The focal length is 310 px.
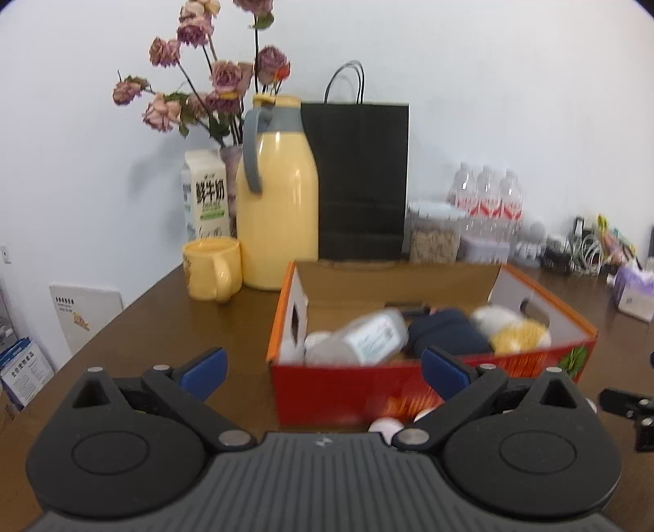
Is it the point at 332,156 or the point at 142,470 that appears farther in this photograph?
the point at 332,156

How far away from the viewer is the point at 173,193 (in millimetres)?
707

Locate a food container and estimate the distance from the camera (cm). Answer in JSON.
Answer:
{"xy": [435, 233], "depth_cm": 57.5}

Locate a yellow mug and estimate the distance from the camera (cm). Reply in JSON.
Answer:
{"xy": [213, 274], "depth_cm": 43.2}

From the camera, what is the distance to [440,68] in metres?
0.564

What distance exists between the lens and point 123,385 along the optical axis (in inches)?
3.13

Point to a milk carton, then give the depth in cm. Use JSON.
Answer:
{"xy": [207, 201], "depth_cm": 53.3}

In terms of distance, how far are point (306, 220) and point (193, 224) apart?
0.229 metres

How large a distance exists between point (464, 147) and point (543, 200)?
0.279m

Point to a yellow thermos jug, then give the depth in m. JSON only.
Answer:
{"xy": [278, 209], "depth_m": 0.454}

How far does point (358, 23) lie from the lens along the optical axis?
1.756 ft

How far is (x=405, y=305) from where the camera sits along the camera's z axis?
0.441 metres

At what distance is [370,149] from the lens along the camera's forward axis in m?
0.549

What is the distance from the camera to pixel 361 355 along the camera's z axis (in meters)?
0.249

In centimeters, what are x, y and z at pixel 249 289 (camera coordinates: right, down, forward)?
(-12.5, 2.7, 49.7)

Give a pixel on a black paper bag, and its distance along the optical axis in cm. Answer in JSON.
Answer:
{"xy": [360, 180], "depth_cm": 57.2}

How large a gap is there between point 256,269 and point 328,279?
0.432 feet

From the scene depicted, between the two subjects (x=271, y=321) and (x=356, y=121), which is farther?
(x=356, y=121)

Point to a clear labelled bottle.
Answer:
(370, 336)

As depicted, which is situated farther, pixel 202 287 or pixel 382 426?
pixel 202 287

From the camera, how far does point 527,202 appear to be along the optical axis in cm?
66.0

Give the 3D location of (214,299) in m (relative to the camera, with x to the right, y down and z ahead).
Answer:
(-0.172, 0.040, 0.453)

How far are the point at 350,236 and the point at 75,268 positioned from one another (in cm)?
94.8
